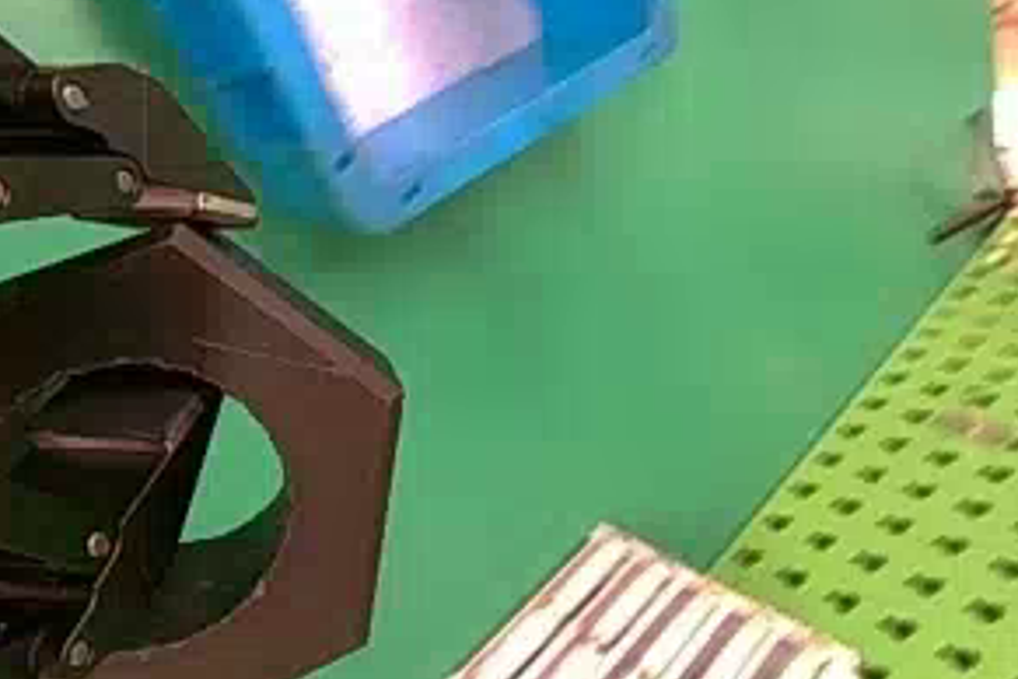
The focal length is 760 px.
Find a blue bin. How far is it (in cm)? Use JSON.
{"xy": [411, 19], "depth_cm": 42.9}
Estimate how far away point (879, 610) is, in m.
0.643
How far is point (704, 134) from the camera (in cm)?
62.7
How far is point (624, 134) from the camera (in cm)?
56.8
